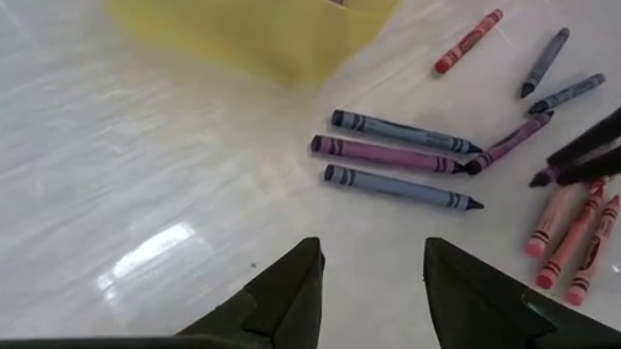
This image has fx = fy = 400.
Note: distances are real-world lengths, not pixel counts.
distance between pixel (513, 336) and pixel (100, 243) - 15.2 cm
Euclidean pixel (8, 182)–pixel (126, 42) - 7.9 cm
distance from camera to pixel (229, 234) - 17.6 cm
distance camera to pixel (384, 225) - 20.2 cm
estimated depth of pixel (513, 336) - 5.9 cm
